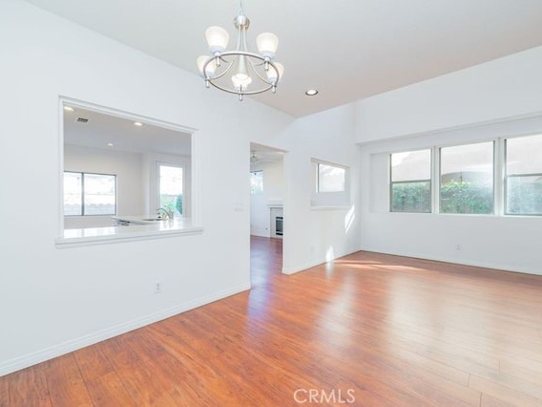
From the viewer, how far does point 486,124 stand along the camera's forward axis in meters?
4.75

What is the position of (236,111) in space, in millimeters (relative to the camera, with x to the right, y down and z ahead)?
(-461, -1216, 3402)

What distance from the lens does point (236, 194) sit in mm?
3429

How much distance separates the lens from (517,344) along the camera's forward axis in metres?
2.21

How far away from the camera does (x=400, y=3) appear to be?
187cm

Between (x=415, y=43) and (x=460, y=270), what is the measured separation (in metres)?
4.06

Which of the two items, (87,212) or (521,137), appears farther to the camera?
(87,212)

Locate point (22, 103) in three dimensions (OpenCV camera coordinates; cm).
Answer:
(-183, -73, 190)

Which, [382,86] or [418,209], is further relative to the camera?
[418,209]

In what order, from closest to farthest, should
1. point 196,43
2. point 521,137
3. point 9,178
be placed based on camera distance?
point 9,178, point 196,43, point 521,137

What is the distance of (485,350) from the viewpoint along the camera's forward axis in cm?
213

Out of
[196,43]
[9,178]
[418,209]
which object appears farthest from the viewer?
[418,209]

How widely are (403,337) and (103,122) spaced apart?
5431mm

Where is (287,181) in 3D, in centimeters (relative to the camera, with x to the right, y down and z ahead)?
(28, -37, 429)

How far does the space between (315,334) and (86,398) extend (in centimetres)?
174

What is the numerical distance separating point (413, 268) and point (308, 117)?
11.1ft

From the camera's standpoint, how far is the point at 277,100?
3617 mm

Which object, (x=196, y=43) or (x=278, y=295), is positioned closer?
(x=196, y=43)

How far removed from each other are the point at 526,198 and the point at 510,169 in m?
0.57

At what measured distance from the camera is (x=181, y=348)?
217 cm

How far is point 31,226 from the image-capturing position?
1940 millimetres

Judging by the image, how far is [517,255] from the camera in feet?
14.9

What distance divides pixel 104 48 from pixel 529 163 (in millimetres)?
6481
